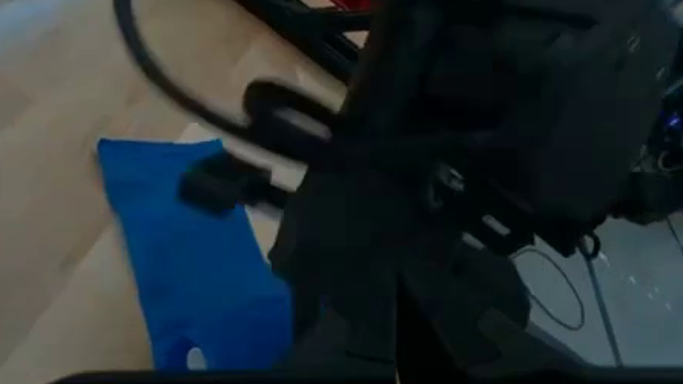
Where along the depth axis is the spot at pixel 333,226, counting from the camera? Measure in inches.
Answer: About 7.6in from the camera.
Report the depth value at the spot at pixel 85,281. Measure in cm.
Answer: 28.8cm from the camera.
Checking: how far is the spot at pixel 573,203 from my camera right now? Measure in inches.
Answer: Estimated at 6.8in.
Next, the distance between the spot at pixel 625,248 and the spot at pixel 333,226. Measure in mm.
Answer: Looks like 3610mm.
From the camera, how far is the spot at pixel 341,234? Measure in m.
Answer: Roughly 0.192m from the viewpoint.
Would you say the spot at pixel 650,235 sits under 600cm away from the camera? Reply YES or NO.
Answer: YES
